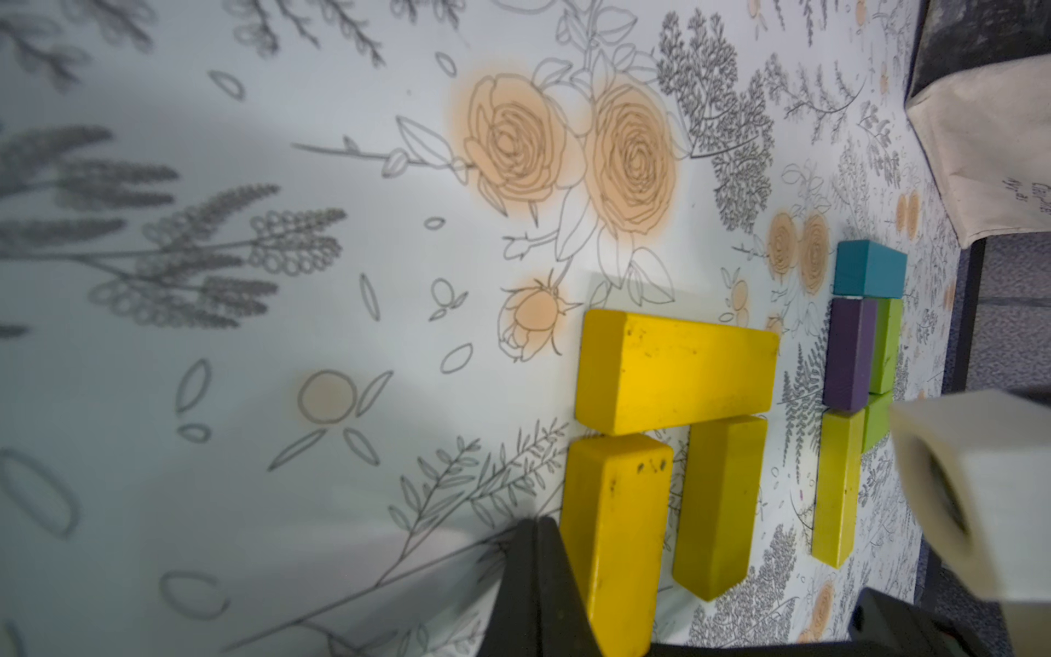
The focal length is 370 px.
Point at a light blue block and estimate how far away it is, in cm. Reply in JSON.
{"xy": [870, 265], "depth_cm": 20.7}
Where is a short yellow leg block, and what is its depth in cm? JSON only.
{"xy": [665, 373], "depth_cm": 10.2}
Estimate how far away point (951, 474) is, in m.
0.078
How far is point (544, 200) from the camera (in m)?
0.092
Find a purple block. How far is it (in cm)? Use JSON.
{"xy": [852, 324], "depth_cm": 20.9}
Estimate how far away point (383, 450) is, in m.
0.074
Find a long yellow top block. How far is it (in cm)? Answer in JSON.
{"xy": [724, 459], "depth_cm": 12.9}
